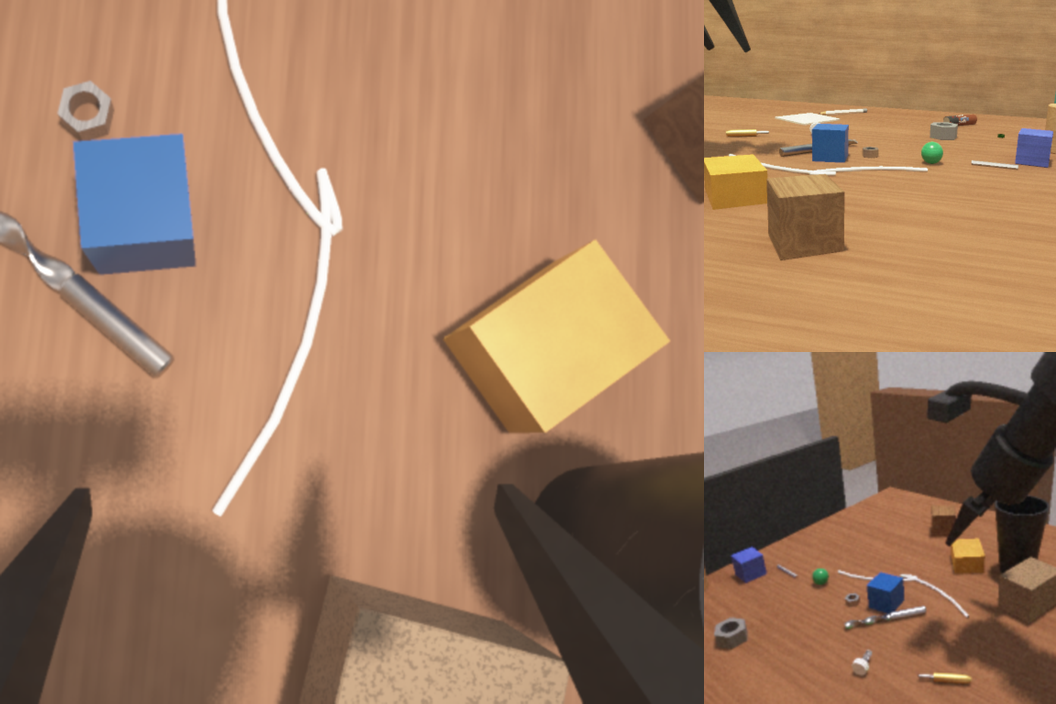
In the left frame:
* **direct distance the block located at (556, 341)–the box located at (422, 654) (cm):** 12.2
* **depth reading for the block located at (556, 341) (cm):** 26.7
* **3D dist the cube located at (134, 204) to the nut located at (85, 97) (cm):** 7.1
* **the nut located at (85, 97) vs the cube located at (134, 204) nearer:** cube
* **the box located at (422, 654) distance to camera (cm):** 22.0
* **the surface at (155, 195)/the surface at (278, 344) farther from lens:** surface at (278, 344)
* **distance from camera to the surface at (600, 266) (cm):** 27.5
